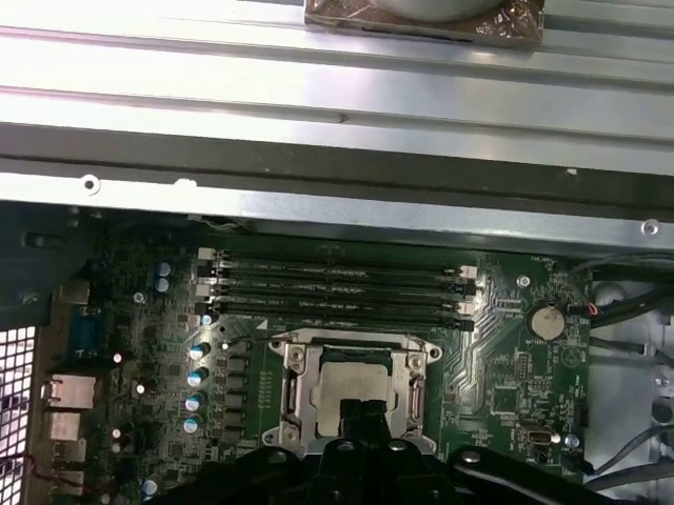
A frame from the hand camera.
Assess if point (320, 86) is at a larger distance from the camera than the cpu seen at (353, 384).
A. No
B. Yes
B
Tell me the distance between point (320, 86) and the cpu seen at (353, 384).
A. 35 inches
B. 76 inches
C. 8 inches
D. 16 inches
C
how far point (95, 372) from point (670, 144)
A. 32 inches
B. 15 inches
B
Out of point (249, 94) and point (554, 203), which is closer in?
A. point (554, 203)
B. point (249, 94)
A
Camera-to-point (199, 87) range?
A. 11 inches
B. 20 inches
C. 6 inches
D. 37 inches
A
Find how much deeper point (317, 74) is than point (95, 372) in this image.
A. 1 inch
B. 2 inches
B
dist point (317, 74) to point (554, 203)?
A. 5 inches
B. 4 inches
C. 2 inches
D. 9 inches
D
